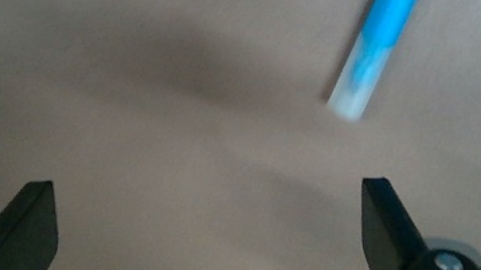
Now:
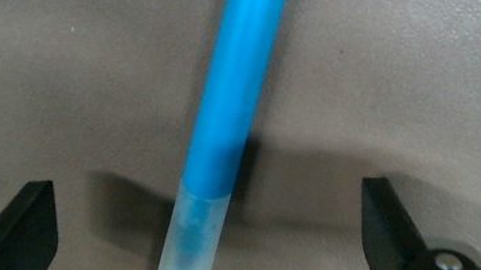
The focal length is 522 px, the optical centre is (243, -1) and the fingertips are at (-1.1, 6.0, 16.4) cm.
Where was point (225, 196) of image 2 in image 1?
[389, 48]
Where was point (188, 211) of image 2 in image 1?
[365, 54]
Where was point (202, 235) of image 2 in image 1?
[368, 73]
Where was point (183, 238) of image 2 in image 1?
[358, 72]
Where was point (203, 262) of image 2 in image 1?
[366, 91]
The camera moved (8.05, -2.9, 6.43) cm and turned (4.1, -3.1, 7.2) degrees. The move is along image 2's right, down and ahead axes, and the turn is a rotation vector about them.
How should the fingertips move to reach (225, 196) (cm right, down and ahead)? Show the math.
Match in image 1: (389, 48)
Lens distortion: small
Corrected for the turn = (389, 48) rotated by (-4.1, 3.1, -7.2) degrees = (429, 66)
Parallax in x = 429 - 225 = 204 px
Pixels from centre = 429 - 243 = 186 px
Depth = (focal length × move right - pixels from centre × move ahead) / parallax = (522 × 8.05 - 186 × 6.43) / 204 = (4202.1 - 1195.98) / 204 = 3006.12 / 204 = 14.7 cm
Right of the camera = (x - centre x) × depth / focal length = (225 - 243) × 14.7 / 522 = -0.5 cm
Down from the camera = (y - centre y) × depth / focal length = (196 - (-1)) × 14.7 / 522 = 5.5 cm
Offset = (right, down, depth) - fingertips = (-0.5, 5.5, 14.7) - (-1.1, 6.0, 16.4) = (0.6, -0.5, -1.7) cm
Between the fingers? yes
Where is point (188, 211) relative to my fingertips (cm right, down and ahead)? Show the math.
Match in image 1: (365, 54)
Lens distortion: small
Corrected for the turn = (365, 54) rotated by (-4.1, 3.1, -7.2) degrees = (405, 75)
Parallax in x = 405 - 188 = 217 px
Pixels from centre = 405 - 243 = 162 px
Depth = (focal length × move right - pixels from centre × move ahead) / parallax = (522 × 8.05 - 162 × 6.43) / 217 = (4202.1 - 1041.66) / 217 = 3160.44 / 217 = 14.6 cm
Right of the camera = (x - centre x) × depth / focal length = (188 - 243) × 14.6 / 522 = -1.5 cm
Down from the camera = (y - centre y) × depth / focal length = (211 - (-1)) × 14.6 / 522 = 5.9 cm
Offset = (right, down, depth) - fingertips = (-1.5, 5.9, 14.6) - (-1.1, 6.0, 16.4) = (-0.4, -0.1, -1.8) cm
Between the fingers? yes
